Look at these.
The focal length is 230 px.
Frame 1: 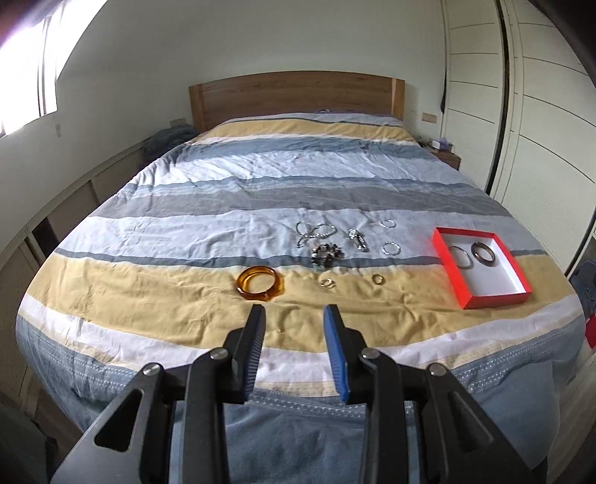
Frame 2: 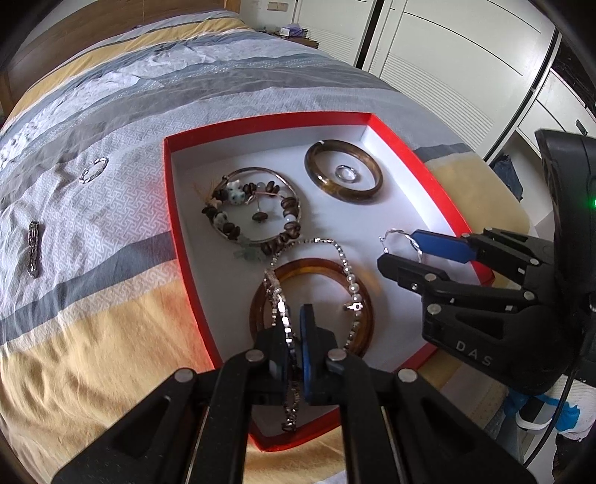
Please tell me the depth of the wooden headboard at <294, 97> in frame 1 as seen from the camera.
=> About 158.4 centimetres
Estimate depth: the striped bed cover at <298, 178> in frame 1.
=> About 75.6 centimetres
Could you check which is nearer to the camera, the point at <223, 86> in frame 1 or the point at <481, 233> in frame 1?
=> The point at <481, 233> in frame 1
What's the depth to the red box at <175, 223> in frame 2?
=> About 11.2 centimetres
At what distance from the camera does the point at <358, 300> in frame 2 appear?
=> About 13.3 centimetres
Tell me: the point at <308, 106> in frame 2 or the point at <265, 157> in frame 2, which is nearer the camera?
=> The point at <265, 157> in frame 2
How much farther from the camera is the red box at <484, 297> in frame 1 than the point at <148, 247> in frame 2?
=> 15.7 centimetres
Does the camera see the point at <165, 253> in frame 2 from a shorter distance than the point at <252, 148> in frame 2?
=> Yes
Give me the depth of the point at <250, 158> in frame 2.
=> About 18.5 centimetres
